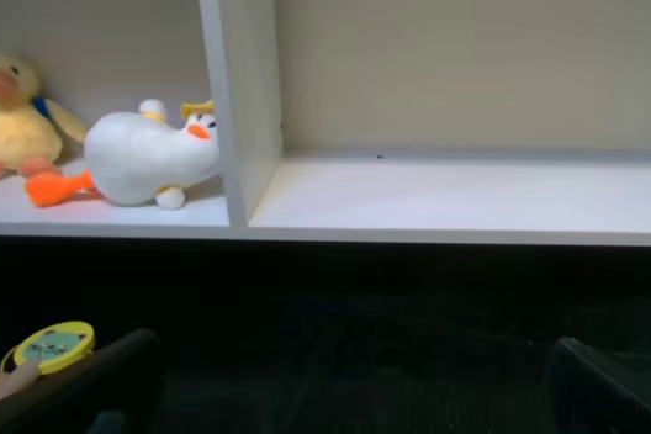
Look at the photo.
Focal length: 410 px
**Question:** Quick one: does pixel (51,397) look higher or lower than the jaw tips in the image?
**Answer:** In the image, pixel (51,397) appears lower than the jaw tips.

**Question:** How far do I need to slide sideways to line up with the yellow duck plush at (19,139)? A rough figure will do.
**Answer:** Probably 12 inches to the left.

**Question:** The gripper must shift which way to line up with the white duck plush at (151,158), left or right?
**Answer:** Left, judging by the image.

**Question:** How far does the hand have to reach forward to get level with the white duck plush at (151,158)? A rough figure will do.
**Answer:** Roughly 8 inches.

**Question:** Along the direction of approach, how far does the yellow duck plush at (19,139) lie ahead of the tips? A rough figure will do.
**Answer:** 11 inches in the pointing direction.

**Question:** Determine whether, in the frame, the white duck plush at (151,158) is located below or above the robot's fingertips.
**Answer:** In the frame, the white duck plush at (151,158) is above the robot's fingertips.

